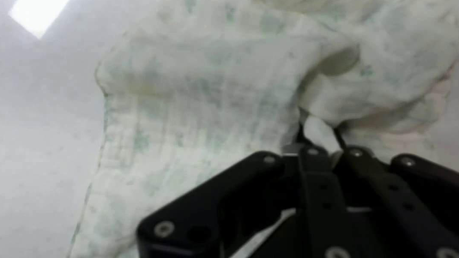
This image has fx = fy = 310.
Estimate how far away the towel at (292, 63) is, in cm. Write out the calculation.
Real size ~ 19.1 cm
Opposite edges: (104, 125), (451, 12)
Size in pixels = sqrt((451 - 104)**2 + (125 - 12)**2) = 365 px
Depth = focal length * real size / size in pixels = 310 * 19.1 / 365 = 16.2 cm
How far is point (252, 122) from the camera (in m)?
0.154
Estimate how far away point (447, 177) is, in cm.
11.1
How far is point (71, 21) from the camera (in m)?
0.163
